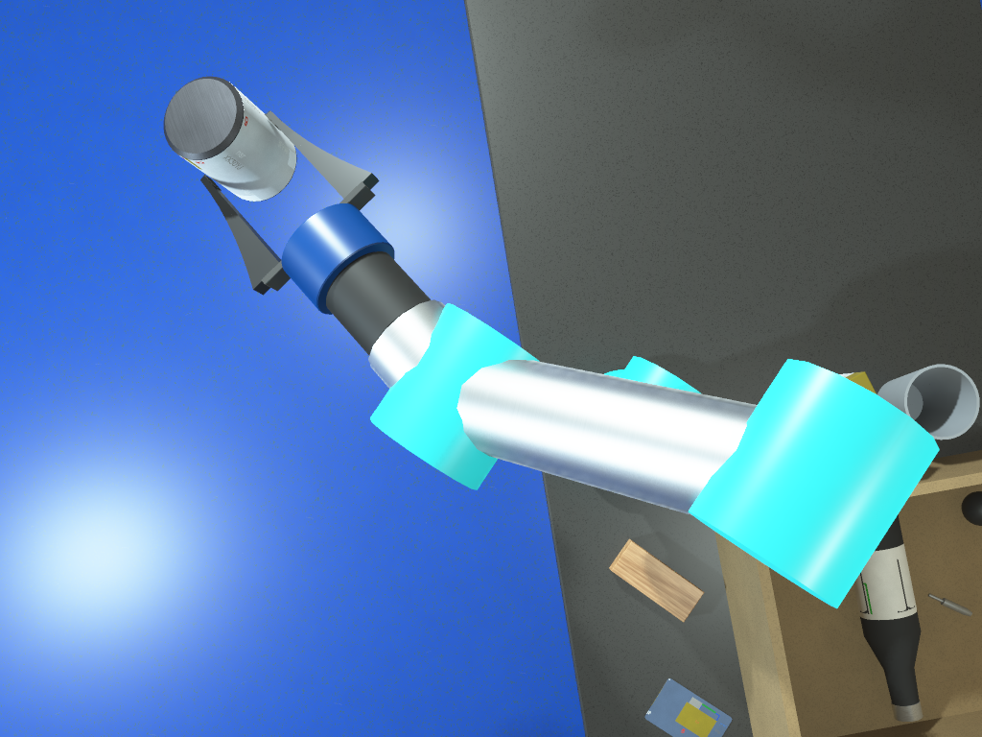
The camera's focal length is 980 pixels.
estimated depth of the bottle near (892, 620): 106 cm
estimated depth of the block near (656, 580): 110 cm
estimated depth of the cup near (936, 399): 110 cm
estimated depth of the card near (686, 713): 112 cm
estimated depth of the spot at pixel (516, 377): 70 cm
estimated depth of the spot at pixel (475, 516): 205 cm
